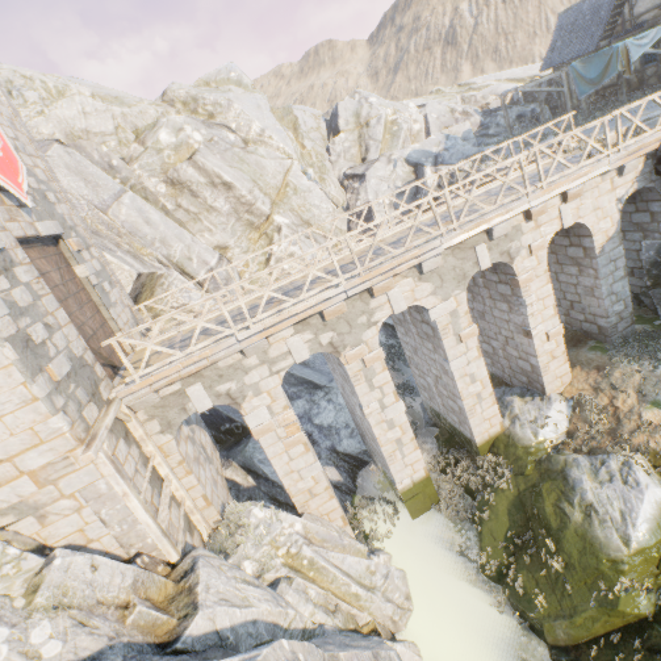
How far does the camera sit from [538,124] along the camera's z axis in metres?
28.2

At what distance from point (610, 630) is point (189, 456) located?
1078cm

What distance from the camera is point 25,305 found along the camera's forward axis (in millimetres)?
8511

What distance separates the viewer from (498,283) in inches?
541

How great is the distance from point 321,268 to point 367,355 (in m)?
3.87

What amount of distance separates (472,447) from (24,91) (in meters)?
25.7

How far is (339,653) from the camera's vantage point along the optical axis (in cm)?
773

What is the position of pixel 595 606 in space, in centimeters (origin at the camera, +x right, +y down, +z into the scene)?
(577, 598, 896)

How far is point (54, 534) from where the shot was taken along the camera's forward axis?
27.2ft

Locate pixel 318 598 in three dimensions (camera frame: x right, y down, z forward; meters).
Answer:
(-0.26, 6.44, 10.26)

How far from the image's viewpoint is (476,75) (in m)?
74.9

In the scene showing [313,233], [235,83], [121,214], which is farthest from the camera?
[235,83]

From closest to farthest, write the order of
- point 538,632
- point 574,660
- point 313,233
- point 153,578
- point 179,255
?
point 153,578
point 574,660
point 538,632
point 179,255
point 313,233

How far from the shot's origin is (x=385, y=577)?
11.5 metres

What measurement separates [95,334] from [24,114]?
581 inches

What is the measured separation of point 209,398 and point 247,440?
5.20 m

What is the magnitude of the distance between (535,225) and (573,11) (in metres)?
24.9

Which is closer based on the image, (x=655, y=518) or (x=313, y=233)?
(x=655, y=518)

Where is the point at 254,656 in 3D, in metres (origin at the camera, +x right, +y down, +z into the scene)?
(-1.09, 4.73, 6.26)

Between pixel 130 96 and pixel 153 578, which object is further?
pixel 130 96

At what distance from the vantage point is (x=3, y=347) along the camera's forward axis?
7280 millimetres

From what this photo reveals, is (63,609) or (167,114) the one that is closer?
(63,609)

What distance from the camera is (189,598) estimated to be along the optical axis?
789cm
